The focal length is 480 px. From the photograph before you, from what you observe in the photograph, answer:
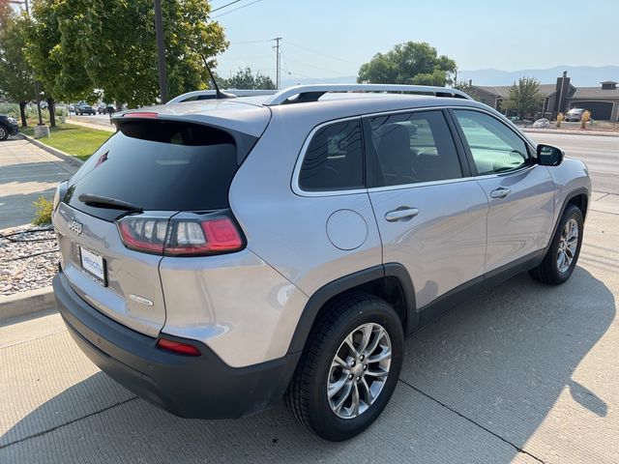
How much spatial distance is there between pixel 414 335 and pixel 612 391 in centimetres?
131

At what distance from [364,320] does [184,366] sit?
3.08 ft

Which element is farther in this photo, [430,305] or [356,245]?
[430,305]

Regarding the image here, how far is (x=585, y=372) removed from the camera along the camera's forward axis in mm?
3229

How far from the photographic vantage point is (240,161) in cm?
215

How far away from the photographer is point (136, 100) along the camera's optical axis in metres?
12.7

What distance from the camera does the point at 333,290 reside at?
2305 millimetres

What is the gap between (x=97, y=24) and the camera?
37.2 ft

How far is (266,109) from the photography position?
236 cm

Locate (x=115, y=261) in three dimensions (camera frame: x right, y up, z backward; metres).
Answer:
(-0.88, -0.13, -2.20)

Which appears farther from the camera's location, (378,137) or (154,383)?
(378,137)

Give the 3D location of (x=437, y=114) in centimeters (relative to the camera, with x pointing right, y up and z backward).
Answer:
(85, 78, -322)

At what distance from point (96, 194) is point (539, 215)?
10.8ft

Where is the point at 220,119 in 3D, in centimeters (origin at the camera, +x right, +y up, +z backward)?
(-42, 52, -226)

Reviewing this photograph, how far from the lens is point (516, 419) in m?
2.78

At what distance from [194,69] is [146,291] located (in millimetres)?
11395

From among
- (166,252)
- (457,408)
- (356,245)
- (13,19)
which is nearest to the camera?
(166,252)

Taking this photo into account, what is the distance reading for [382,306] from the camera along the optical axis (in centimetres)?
257

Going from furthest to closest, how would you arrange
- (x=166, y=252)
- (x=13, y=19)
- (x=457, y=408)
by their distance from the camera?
(x=13, y=19) → (x=457, y=408) → (x=166, y=252)

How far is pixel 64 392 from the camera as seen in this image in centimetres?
309

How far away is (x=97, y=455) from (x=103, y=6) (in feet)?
38.2

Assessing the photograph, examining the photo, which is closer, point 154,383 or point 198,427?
point 154,383

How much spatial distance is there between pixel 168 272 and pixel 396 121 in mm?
1673
